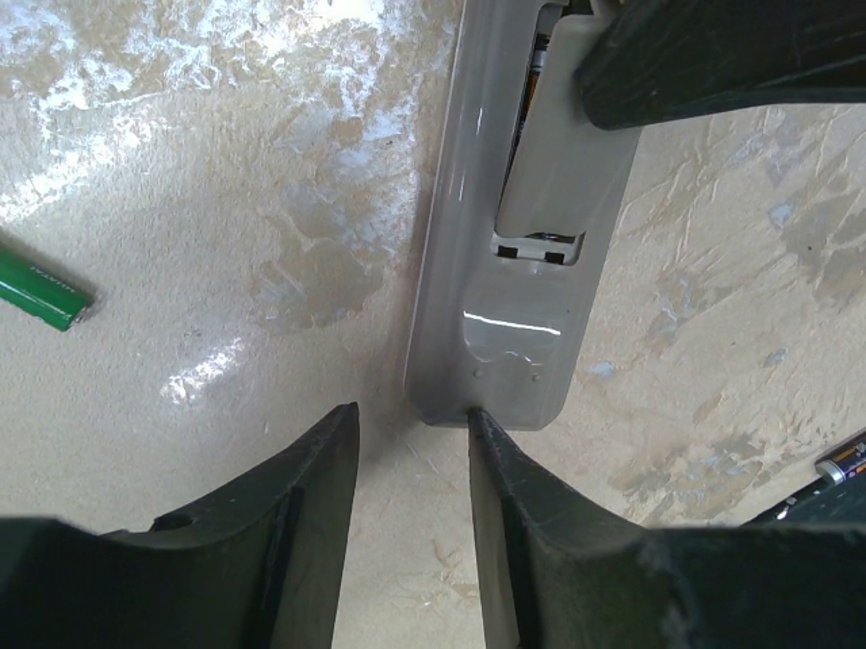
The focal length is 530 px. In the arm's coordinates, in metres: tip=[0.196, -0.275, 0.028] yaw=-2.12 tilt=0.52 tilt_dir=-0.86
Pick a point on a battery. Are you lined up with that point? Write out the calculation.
Battery: pixel (41, 294)
Going straight down, the gripper lands at: (411, 410)
Gap right in the picture ≈ -0.089 m
Gap up in the picture ≈ 0.037 m
Picture right, in the arm's axes = (cos(yaw), sin(yaw)) = (cos(-2.12), sin(-2.12)) = (-0.522, -0.853)
Picture up, in the arm's axes = (-sin(yaw), cos(yaw)) = (0.853, -0.522)
Move = gap right * picture right + gap up * picture up = -0.089 * (-0.522, -0.853) + 0.037 * (0.853, -0.522) = (0.078, 0.057) m
Target = tip + move = (0.196, -0.275) + (0.078, 0.057) = (0.274, -0.218) m
Length of the move = sqrt(0.078^2 + 0.057^2) = 0.097 m
Lined up (within 0.02 m)? 0.097 >= 0.02, so no
